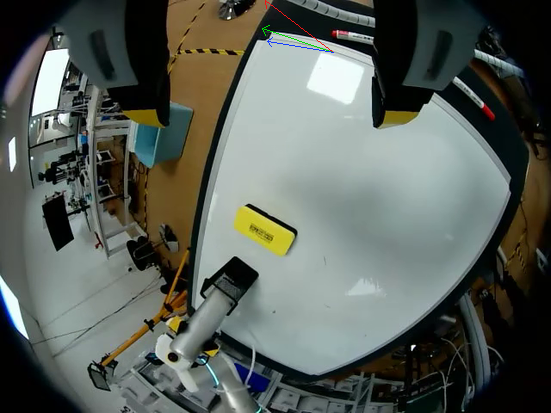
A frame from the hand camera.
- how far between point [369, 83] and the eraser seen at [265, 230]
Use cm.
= 29.2
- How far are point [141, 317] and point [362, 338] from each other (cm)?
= 252.7
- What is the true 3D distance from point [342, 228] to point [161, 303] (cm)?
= 262.6
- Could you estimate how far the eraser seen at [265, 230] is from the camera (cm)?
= 30.6
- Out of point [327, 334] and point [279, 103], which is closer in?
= point [279, 103]
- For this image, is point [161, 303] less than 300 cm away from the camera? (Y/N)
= Y
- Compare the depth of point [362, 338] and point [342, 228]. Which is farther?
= point [362, 338]
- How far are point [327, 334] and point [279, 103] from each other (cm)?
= 52.5
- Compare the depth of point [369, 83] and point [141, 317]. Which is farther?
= point [141, 317]
